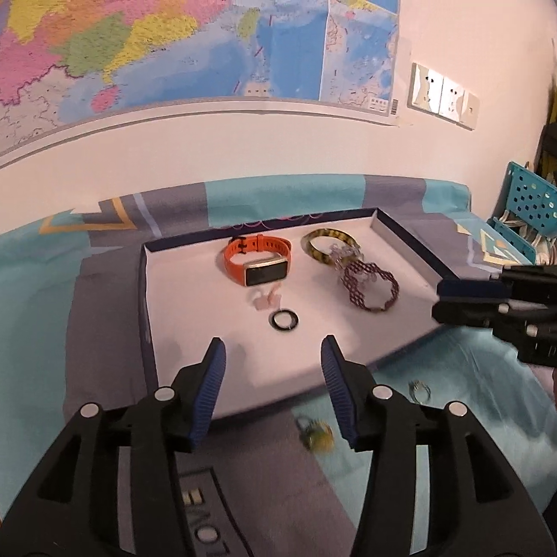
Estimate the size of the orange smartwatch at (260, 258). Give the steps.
Real size ≈ 6.2 cm
Edges: (224, 263), (290, 255)
Size in pixels = √((290 − 224)² + (263 − 255)²) = 66 px
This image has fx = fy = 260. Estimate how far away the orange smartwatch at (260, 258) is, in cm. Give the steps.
Depth = focal length × real size / size in pixels = 260 × 6.2 / 66 = 24.4 cm
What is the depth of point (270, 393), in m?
0.17
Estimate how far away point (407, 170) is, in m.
0.43
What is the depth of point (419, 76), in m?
0.30
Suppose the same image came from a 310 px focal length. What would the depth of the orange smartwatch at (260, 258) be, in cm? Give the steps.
Depth = focal length × real size / size in pixels = 310 × 6.2 / 66 = 29.1 cm
